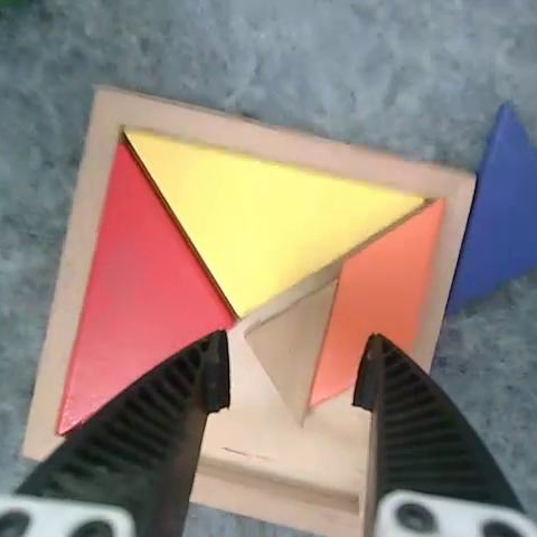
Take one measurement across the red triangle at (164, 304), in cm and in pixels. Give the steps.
True size: about 4.8 cm
Edge pixels: (87, 288), (232, 319)
Size in pixels = sqrt((232 - 87)^2 + (319 - 288)^2) = 148 px
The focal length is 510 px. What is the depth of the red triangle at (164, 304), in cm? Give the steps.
Depth = focal length * true size / size in pixels = 510 * 4.8 / 148 = 16.5 cm
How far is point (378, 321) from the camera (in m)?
0.159
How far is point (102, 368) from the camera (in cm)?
16.6
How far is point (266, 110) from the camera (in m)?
0.167
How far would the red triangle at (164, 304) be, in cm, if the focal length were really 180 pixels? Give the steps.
Depth = focal length * true size / size in pixels = 180 * 4.8 / 148 = 5.8 cm
